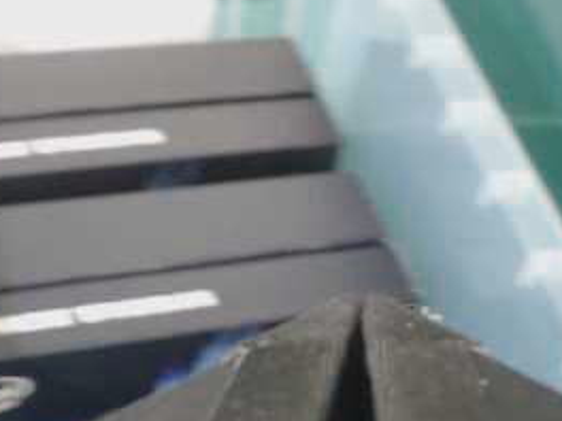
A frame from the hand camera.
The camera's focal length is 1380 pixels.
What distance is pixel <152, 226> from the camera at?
0.402 meters
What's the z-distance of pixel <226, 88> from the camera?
0.454 meters
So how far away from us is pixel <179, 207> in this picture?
0.410 meters
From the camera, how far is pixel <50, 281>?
0.381 meters
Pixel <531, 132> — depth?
0.638 meters
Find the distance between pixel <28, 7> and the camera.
0.484 meters
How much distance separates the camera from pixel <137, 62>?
0.456 meters
